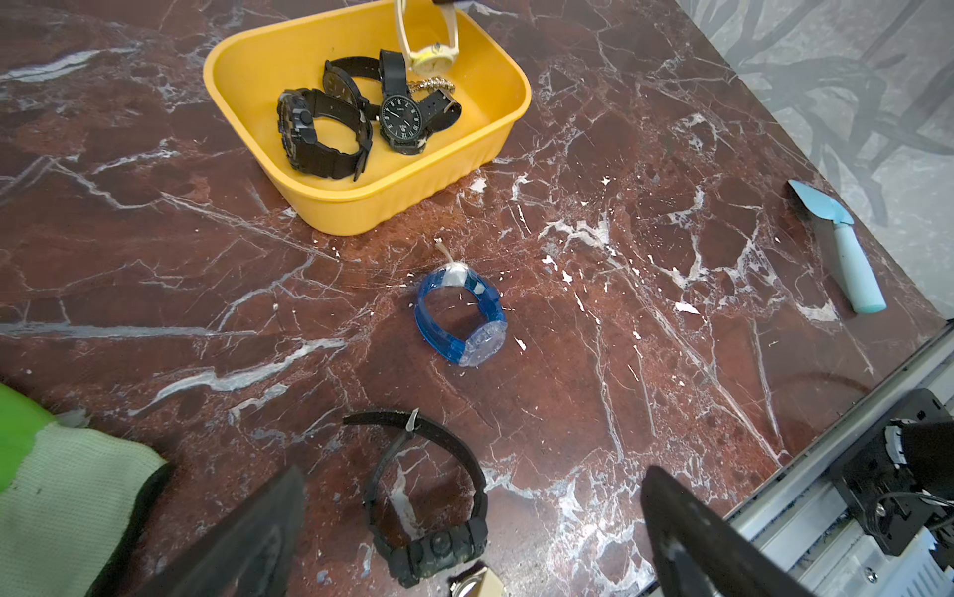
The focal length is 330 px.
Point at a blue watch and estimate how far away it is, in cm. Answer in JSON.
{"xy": [472, 351], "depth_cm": 23.4}
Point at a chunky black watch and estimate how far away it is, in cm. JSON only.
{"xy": [303, 104], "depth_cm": 25.4}
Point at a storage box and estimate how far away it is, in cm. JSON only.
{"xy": [266, 60], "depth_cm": 27.1}
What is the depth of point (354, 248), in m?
0.280
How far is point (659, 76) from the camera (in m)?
0.512
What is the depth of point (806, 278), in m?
0.410
